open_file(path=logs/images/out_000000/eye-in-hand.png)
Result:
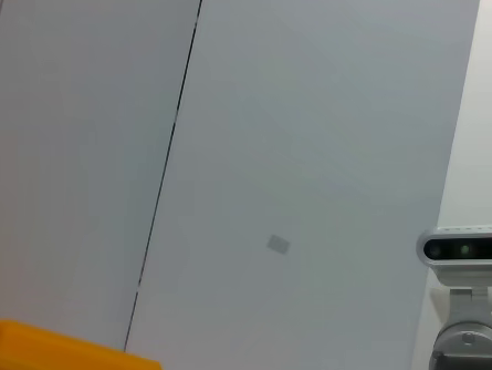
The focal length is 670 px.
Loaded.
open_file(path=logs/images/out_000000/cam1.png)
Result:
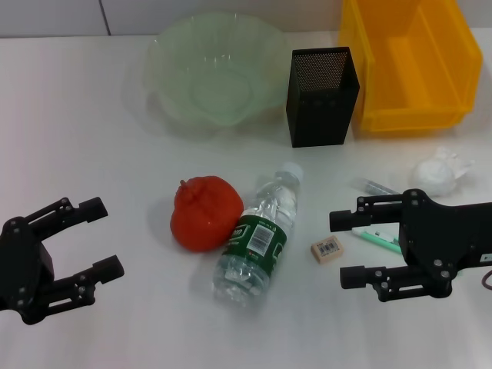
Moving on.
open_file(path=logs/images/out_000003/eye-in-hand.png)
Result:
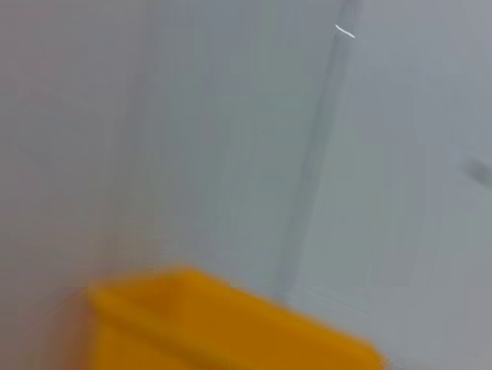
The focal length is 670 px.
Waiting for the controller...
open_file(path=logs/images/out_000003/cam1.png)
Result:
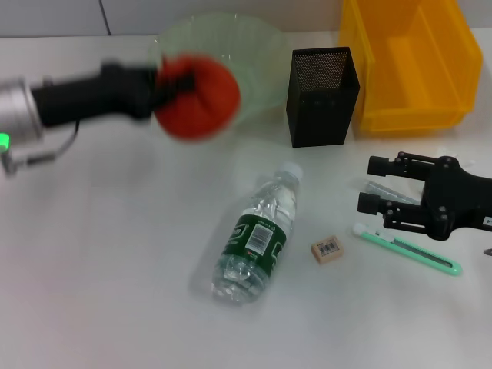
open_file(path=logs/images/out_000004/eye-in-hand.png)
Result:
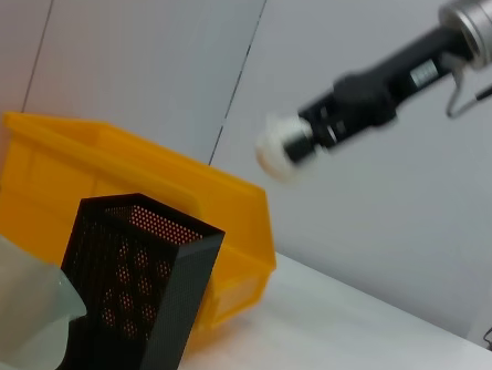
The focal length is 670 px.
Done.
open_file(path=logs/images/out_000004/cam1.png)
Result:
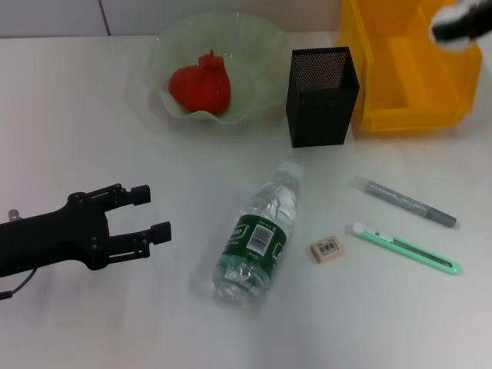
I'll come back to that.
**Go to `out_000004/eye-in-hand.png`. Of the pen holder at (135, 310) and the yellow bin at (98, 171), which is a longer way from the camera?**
The yellow bin.

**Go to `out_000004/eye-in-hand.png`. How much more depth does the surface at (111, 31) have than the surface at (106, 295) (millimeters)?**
By about 235 mm.

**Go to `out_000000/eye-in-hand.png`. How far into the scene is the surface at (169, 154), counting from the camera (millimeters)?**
I'd say 994 mm.

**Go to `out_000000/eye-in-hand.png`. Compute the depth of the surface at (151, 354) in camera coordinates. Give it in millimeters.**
I'd estimate 962 mm.

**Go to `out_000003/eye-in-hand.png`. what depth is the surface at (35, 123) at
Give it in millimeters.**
The camera is 414 mm from the surface at (35, 123).

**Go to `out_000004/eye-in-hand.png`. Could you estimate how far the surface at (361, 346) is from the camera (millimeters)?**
Approximately 661 mm.

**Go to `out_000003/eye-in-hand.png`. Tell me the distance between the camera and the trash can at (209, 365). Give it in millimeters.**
I'd estimate 443 mm.

